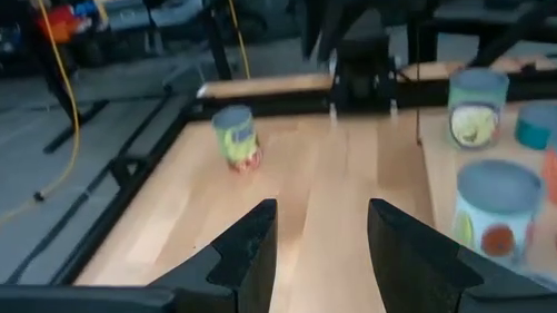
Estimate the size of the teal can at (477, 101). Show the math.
Physical span ≈ 10.0 cm
Opposite edges: (472, 149), (481, 68)
Span in the image = √((481 − 472)² + (149 − 68)²) = 81 px
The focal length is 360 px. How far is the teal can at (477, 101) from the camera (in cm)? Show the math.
Distance from the camera = focal length × physical span / span in the image = 360 × 10.0 / 81 = 44.4 cm
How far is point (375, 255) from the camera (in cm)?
9.7
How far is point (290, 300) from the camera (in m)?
0.39
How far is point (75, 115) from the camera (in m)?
2.53
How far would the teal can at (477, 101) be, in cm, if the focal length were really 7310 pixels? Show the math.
Distance from the camera = focal length × physical span / span in the image = 7310 × 10.0 / 81 = 902.5 cm
